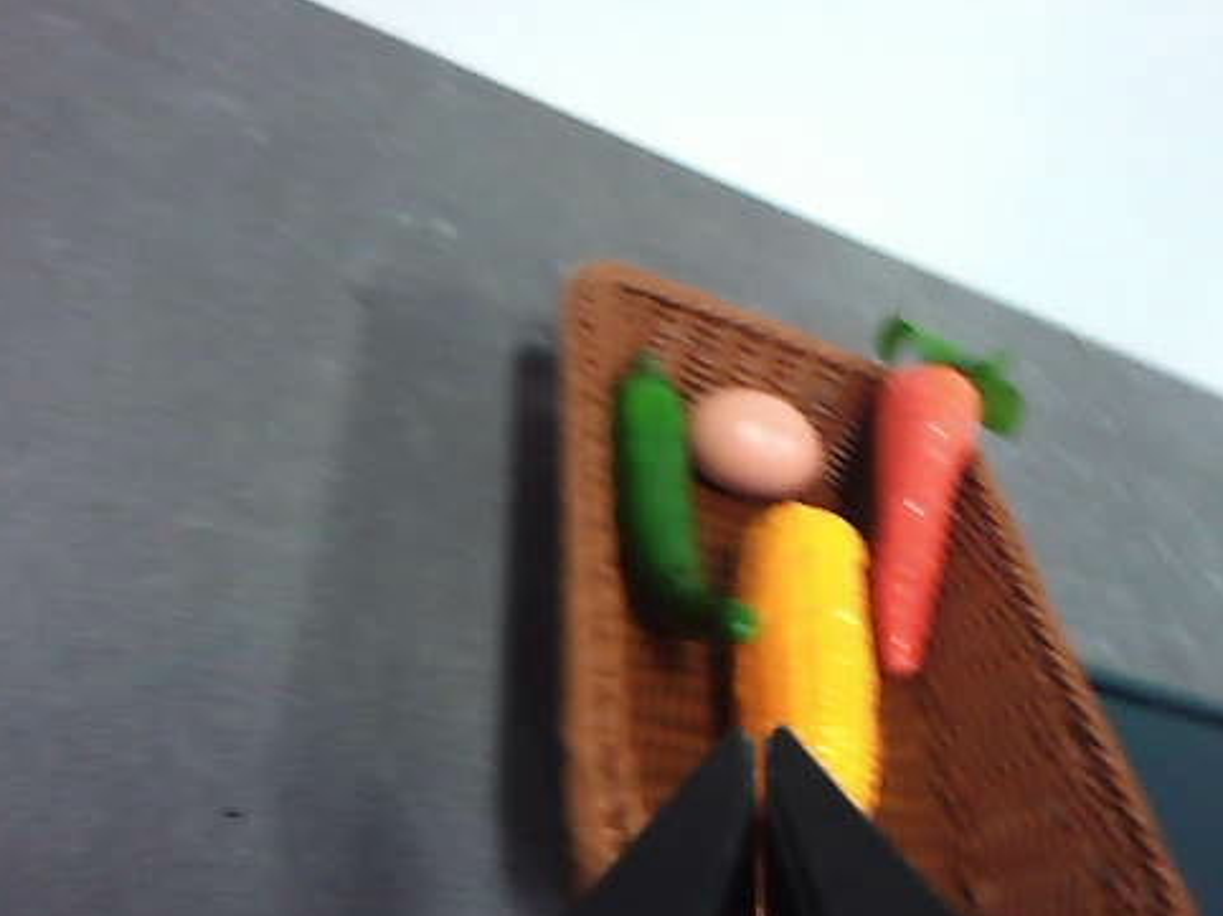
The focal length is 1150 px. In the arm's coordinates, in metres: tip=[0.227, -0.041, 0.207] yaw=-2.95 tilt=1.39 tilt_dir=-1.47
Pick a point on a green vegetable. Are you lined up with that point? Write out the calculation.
Green vegetable: pixel (660, 506)
Where the gripper would land if it went straight down: below the picture
Gap right in the picture ≈ 0.026 m
Gap up in the picture ≈ 0.255 m
Picture right, in the arm's axes = (cos(yaw), sin(yaw)) = (cos(-2.95), sin(-2.95)) = (-0.982, -0.190)
Picture up, in the arm's axes = (-sin(yaw), cos(yaw)) = (0.190, -0.982)
Move = gap right × picture right + gap up × picture up = 0.026 × (-0.982, -0.190) + 0.255 × (0.190, -0.982) = (0.023, -0.255) m
Goal = tip + move = (0.227, -0.041) + (0.023, -0.255) = (0.250, -0.296) m
Length of the move = √(0.023² + (-0.255)²) = 0.256 m
Lined up (within 0.02 m)? 0.256 ≥ 0.02, so no
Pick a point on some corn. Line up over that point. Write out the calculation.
Corn: pixel (805, 645)
Where the gripper would land if it went straight down: below the picture
Gap right in the picture ≈ 0.076 m
Gap up in the picture ≈ 0.191 m
Picture right, in the arm's axes = (cos(yaw), sin(yaw)) = (cos(-2.95), sin(-2.95)) = (-0.982, -0.190)
Picture up, in the arm's axes = (-sin(yaw), cos(yaw)) = (0.190, -0.982)
Move = gap right × picture right + gap up × picture up = 0.076 × (-0.982, -0.190) + 0.191 × (0.190, -0.982) = (-0.038, -0.202) m
Goal = tip + move = (0.227, -0.041) + (-0.038, -0.202) = (0.189, -0.243) m
Length of the move = √((-0.038)² + (-0.202)²) = 0.206 m
Lined up already (within 0.02 m)? 0.206 ≥ 0.02, so no
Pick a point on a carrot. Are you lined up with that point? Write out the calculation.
Carrot: pixel (914, 506)
Where the gripper would land if it went straight down: below the picture
Gap right in the picture ≈ 0.128 m
Gap up in the picture ≈ 0.301 m
Picture right, in the arm's axes = (cos(yaw), sin(yaw)) = (cos(-2.95), sin(-2.95)) = (-0.982, -0.190)
Picture up, in the arm's axes = (-sin(yaw), cos(yaw)) = (0.190, -0.982)
Move = gap right × picture right + gap up × picture up = 0.128 × (-0.982, -0.190) + 0.301 × (0.190, -0.982) = (-0.069, -0.320) m
Goal = tip + move = (0.227, -0.041) + (-0.069, -0.320) = (0.158, -0.361) m
Length of the move = √((-0.069)² + (-0.320)²) = 0.327 m
Lined up (within 0.02 m)? 0.327 ≥ 0.02, so no
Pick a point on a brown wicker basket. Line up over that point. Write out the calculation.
Brown wicker basket: pixel (1049, 823)
Where the gripper would land if it went straight down: below the picture
Gap right in the picture ≈ 0.176 m
Gap up in the picture ≈ 0.176 m
Picture right, in the arm's axes = (cos(yaw), sin(yaw)) = (cos(-2.95), sin(-2.95)) = (-0.982, -0.190)
Picture up, in the arm's axes = (-sin(yaw), cos(yaw)) = (0.190, -0.982)
Move = gap right × picture right + gap up × picture up = 0.176 × (-0.982, -0.190) + 0.176 × (0.190, -0.982) = (-0.139, -0.206) m
Goal = tip + move = (0.227, -0.041) + (-0.139, -0.206) = (0.088, -0.247) m
Length of the move = √((-0.139)² + (-0.206)²) = 0.249 m
Lined up already (within 0.02 m)? 0.249 ≥ 0.02, so no
